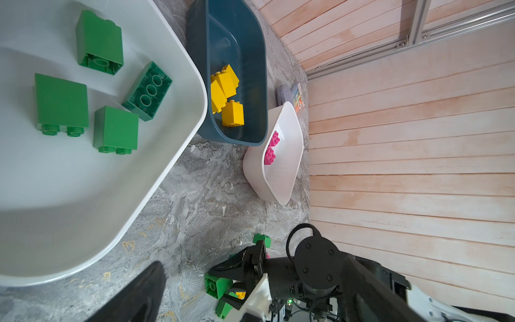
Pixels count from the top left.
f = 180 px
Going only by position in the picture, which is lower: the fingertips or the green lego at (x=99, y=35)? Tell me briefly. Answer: The fingertips are lower in the picture.
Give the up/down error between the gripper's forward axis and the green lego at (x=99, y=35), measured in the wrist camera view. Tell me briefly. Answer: Offset is 0.117 metres up.
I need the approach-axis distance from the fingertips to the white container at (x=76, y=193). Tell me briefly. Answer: 0.095 metres more.
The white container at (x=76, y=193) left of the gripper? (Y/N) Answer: Y
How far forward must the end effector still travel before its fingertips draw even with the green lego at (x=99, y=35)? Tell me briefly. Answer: 0.156 metres along the approach axis.
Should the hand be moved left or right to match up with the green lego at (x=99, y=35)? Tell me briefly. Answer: Left!
